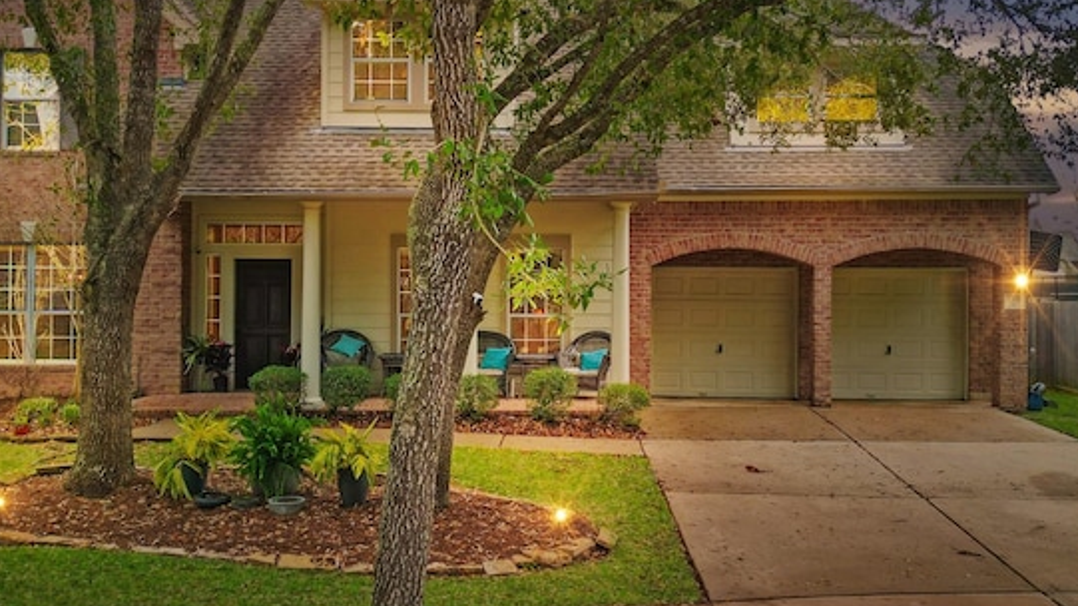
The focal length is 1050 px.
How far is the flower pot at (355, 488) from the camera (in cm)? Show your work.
Opposite edges: (347, 467), (347, 508)
True size ~ 34.1 cm
Apparent size = 508 - 467 = 41 px
Distance = focal length * true size / apparent size = 1050 * 34.1 / 41 = 873.3 cm
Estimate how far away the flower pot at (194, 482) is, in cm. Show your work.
Opposite edges: (188, 460), (196, 497)
True size ~ 32.1 cm
Apparent size = sqrt((196 - 188)**2 + (497 - 460)**2) = 38 px
Distance = focal length * true size / apparent size = 1050 * 32.1 / 38 = 887.0 cm
